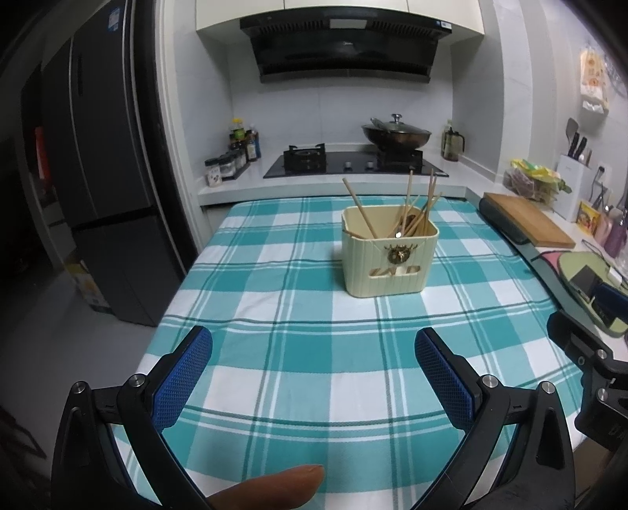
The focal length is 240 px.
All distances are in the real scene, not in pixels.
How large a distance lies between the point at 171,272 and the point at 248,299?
747 millimetres

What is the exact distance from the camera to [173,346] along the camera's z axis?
0.361 meters

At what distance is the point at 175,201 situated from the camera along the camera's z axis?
0.777m

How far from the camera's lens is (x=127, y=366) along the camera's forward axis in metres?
1.041

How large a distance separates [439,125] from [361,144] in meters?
0.504

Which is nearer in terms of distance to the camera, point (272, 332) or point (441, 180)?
point (272, 332)

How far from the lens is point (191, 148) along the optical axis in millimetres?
765

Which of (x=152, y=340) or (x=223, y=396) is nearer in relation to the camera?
(x=223, y=396)

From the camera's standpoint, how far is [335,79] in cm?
102.6

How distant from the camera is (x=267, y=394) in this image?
29.7 cm

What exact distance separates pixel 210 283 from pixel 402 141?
2.900ft

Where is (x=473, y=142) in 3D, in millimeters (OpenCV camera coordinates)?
(826, -600, 929)

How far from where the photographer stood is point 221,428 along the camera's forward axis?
24.9 cm

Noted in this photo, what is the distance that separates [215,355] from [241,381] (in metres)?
0.070

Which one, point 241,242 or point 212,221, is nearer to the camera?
point 241,242

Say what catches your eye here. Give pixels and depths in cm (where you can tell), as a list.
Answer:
- dark fridge (102, 176)
- teal checked tablecloth (298, 353): 35.2 cm
- cream utensil holder (388, 252): 37.8 cm

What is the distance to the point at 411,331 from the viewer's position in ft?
1.196

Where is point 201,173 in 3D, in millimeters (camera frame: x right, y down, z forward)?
(-444, -350, 863)
